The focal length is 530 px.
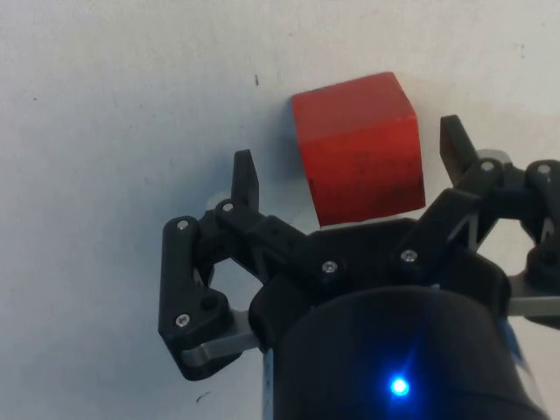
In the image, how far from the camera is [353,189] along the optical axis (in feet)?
0.771

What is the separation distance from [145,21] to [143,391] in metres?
0.267

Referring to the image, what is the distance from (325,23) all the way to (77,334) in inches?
9.92

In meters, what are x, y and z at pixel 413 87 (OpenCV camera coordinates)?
(0.065, -0.065, 0.263)

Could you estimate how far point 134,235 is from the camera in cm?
30.7

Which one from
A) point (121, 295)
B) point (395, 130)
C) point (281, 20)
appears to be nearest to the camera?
point (395, 130)

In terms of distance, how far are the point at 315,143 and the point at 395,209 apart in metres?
0.052

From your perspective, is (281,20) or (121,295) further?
(121,295)

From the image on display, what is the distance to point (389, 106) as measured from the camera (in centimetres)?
22.7

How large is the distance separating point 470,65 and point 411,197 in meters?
0.075

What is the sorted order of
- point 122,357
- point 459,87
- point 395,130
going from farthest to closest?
point 122,357
point 459,87
point 395,130

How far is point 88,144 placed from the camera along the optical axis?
272mm

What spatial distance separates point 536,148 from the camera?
28.8 centimetres

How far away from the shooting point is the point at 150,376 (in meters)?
0.383

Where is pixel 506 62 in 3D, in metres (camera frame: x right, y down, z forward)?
(0.108, -0.076, 0.259)

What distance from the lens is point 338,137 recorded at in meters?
0.220

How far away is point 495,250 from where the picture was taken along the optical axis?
1.083ft

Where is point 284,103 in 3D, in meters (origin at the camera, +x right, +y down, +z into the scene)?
(0.002, -0.057, 0.264)

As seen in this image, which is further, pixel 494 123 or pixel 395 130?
pixel 494 123

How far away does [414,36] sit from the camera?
0.815ft

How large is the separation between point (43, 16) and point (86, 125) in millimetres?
53

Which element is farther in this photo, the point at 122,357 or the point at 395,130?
the point at 122,357

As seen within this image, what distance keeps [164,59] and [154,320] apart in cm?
17.5
